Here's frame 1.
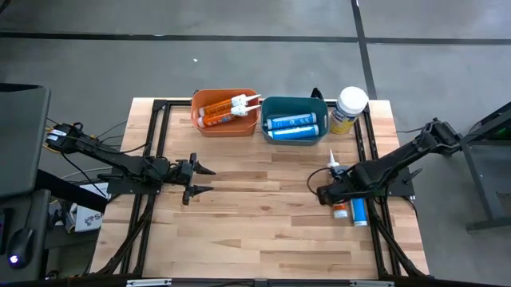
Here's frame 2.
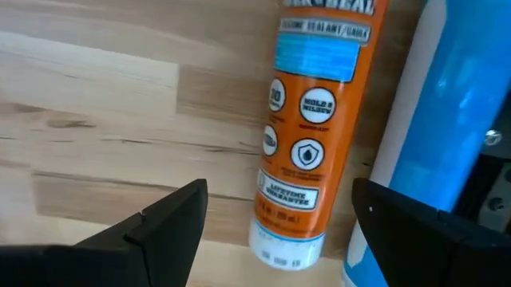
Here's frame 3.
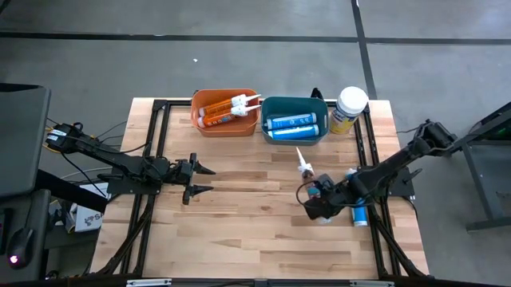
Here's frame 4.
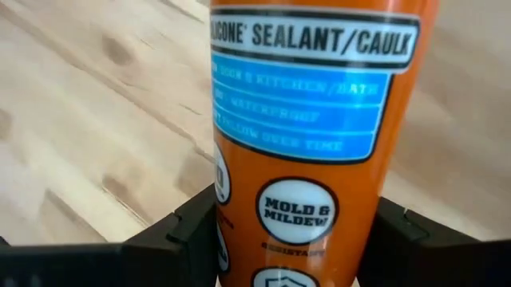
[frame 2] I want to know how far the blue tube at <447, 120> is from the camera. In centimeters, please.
About 12.4 centimeters.
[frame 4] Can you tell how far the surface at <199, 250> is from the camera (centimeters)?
About 6.6 centimeters.
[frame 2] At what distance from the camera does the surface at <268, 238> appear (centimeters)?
About 15.0 centimeters.
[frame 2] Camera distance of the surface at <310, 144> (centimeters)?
About 12.7 centimeters.
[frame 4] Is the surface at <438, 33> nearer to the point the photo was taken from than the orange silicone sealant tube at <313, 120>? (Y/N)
N.
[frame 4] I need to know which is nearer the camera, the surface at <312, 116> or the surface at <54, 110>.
The surface at <312, 116>.
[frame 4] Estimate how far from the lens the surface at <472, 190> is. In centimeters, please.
About 14.5 centimeters.
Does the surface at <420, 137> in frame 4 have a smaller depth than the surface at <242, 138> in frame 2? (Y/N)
Y.
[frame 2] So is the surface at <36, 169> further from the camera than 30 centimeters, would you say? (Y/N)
N.
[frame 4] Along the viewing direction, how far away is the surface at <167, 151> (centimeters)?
About 20.7 centimeters.
